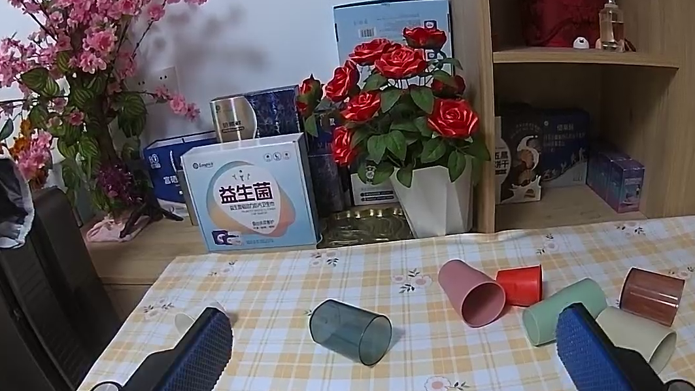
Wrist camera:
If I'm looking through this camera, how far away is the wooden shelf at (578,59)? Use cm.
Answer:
63.0cm
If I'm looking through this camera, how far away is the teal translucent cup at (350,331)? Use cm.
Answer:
47.6cm
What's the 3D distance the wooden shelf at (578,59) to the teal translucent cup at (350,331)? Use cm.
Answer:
57.7cm
